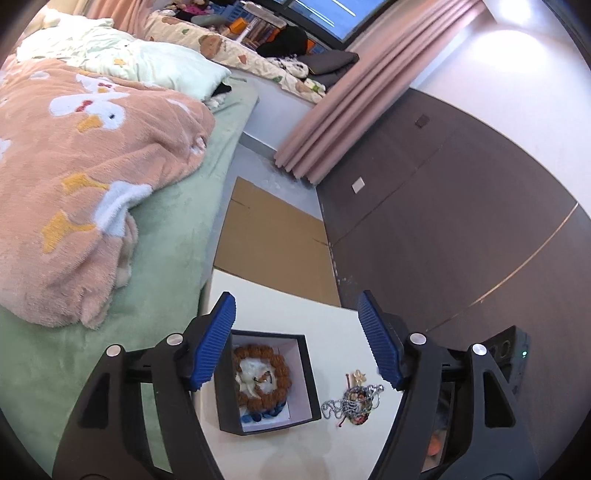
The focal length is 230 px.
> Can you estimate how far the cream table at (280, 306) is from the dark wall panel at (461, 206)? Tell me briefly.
About 88.7 cm apart.
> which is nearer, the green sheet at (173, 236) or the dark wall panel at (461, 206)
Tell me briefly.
The nearer one is the green sheet.
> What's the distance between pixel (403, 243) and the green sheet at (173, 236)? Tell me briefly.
97.6 cm
